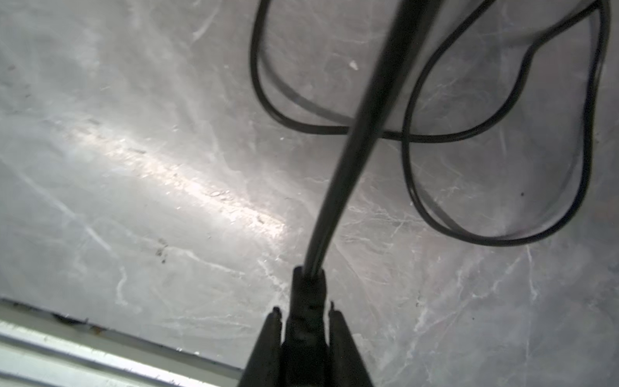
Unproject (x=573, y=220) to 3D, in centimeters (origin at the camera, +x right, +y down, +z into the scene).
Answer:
(21.3, 2.0, 22.2)

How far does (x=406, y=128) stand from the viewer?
16.9cm

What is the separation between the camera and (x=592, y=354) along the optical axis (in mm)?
286

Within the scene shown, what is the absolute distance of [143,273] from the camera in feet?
0.59

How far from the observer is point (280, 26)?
14.2 cm

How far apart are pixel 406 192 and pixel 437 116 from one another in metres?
0.05

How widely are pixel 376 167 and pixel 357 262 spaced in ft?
0.23

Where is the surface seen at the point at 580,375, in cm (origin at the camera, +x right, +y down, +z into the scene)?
(28.0, 17.6, 29.4)

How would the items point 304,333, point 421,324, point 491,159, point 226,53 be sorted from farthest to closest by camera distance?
1. point 421,324
2. point 491,159
3. point 226,53
4. point 304,333

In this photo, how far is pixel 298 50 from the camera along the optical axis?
0.485 feet

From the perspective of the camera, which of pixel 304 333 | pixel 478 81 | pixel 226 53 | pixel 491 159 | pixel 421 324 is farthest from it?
pixel 421 324

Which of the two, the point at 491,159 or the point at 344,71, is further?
the point at 491,159

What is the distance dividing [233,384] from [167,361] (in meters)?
0.06

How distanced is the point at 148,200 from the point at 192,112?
6.1cm

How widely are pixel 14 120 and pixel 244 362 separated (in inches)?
8.59

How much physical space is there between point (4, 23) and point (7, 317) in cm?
17.5

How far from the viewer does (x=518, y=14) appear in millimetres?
161

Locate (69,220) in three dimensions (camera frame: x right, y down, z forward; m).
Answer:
(-0.153, 0.016, 0.159)

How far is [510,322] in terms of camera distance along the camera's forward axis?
0.25 m

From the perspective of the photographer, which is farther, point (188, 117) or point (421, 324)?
point (421, 324)

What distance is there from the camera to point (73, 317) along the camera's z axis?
0.600ft

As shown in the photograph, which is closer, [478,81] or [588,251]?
[478,81]

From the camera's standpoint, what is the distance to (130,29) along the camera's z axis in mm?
131
